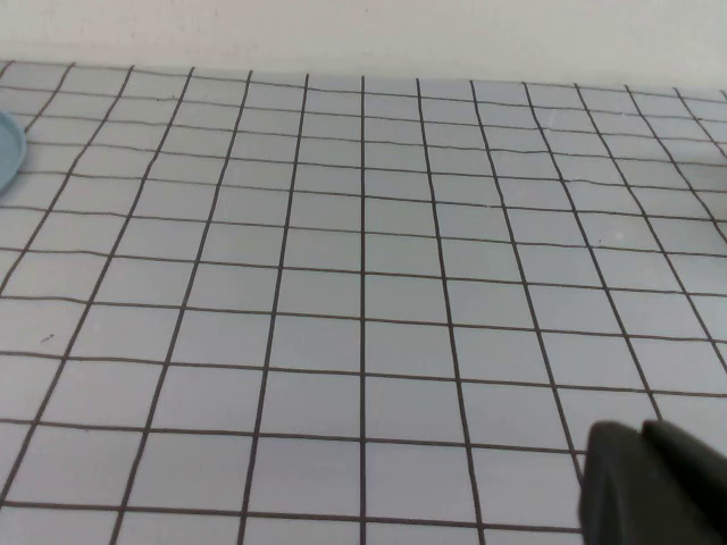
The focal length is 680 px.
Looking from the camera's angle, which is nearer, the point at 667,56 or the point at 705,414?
the point at 705,414

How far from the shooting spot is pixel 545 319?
364mm

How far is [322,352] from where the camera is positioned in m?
0.329

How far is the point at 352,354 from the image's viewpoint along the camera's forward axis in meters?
0.330

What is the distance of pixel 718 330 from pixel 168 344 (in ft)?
0.943

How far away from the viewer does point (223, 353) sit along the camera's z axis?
322 millimetres

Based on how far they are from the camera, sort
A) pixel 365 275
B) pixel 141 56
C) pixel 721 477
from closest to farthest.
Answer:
pixel 721 477 < pixel 365 275 < pixel 141 56

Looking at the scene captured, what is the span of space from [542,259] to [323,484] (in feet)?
0.654

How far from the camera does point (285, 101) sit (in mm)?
512

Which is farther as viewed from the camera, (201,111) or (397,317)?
(201,111)

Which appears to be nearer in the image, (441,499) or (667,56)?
(441,499)

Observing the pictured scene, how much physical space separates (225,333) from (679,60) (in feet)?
1.533

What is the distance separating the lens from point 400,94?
54.0cm

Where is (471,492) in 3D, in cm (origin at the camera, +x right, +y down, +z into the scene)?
(4.8, 8.6, 28.1)

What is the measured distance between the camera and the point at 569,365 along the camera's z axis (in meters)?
0.341

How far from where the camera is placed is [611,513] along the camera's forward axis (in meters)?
0.093

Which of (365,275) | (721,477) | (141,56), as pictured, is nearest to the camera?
(721,477)

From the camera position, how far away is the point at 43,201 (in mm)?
392

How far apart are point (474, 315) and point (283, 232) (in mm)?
119

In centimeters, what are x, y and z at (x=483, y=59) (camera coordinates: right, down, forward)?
(10.5, -18.1, 56.2)

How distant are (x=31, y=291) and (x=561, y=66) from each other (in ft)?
1.455

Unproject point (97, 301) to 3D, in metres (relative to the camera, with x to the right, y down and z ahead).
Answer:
(-0.126, 0.010, 0.338)
